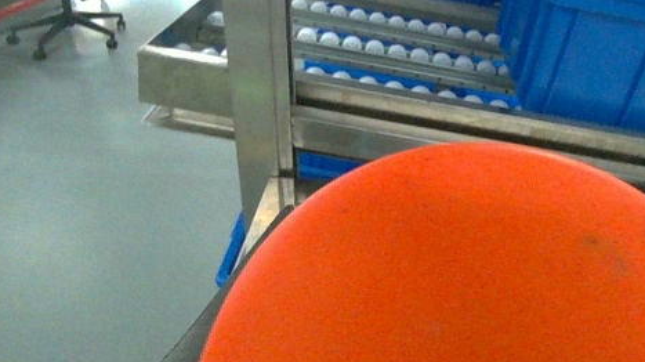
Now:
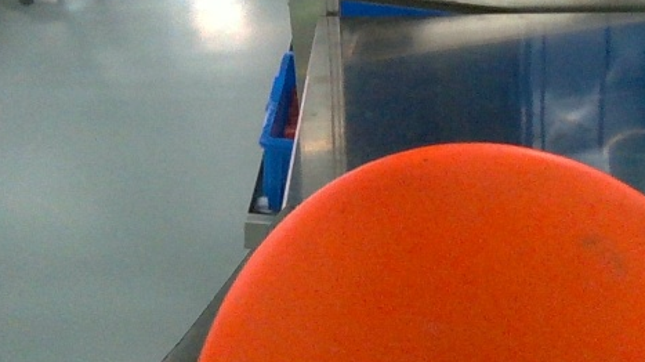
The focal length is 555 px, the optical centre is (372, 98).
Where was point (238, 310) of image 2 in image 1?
on the gripper
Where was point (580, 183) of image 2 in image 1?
on the gripper
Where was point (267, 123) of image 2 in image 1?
[228, 254]
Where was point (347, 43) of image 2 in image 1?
hidden
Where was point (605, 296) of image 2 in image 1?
on the gripper
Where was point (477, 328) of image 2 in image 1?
on the gripper
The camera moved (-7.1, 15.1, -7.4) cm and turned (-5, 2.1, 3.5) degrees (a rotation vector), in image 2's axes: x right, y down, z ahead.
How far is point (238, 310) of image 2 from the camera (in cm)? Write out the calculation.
In image 1: it moves with the camera, so can't triangulate
Estimated depth ≈ 7.1 cm
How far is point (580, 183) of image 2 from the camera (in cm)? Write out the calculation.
In image 1: it moves with the camera, so can't triangulate
Estimated depth ≈ 8.1 cm
